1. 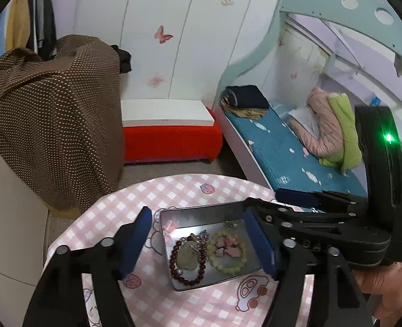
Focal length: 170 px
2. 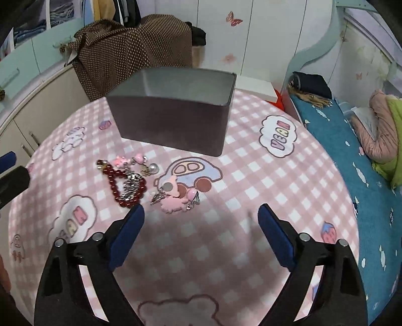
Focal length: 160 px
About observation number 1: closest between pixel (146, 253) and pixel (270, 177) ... Pixel (146, 253)
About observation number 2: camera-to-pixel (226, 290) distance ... 9.3 centimetres
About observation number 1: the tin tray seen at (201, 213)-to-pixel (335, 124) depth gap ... 68.1 centimetres
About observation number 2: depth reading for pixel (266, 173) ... 16.4 centimetres
